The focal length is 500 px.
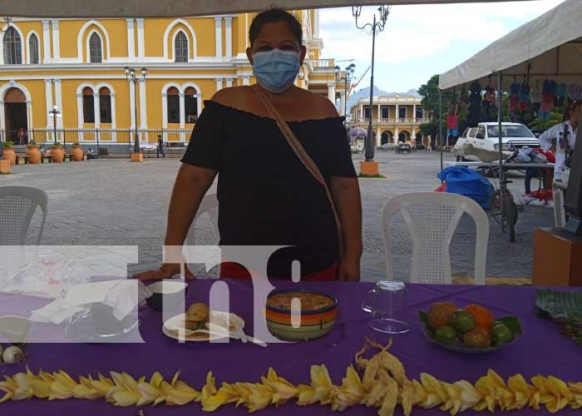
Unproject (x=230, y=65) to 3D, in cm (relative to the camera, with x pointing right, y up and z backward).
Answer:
(-421, 995, -3472)

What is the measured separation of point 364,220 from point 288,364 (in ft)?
22.8

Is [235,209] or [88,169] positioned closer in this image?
[235,209]

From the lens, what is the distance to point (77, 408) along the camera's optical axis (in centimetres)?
113

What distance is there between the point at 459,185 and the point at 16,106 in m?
39.1

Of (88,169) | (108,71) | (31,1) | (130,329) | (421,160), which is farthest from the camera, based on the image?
(108,71)

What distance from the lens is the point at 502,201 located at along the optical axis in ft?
21.9

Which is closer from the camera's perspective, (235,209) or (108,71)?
(235,209)

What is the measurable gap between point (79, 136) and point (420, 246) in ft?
122

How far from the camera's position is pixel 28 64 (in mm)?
36250

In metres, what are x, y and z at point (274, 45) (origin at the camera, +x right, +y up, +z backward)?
(-0.07, 0.69, -2.12)

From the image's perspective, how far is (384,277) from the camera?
190 inches

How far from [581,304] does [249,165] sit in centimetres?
129

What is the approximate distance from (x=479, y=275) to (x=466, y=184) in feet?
21.4

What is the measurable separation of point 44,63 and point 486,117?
118 ft

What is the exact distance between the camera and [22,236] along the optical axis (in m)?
3.02

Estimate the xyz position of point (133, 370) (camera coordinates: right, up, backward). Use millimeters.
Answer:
(-410, -423, -1295)

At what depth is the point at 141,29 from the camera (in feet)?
116

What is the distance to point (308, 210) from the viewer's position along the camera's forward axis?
202cm

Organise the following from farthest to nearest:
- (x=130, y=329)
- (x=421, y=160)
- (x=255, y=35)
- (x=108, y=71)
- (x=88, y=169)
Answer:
1. (x=108, y=71)
2. (x=421, y=160)
3. (x=88, y=169)
4. (x=255, y=35)
5. (x=130, y=329)

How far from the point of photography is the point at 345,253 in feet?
7.14

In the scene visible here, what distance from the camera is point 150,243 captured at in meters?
6.30

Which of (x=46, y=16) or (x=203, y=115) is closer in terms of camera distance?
(x=203, y=115)
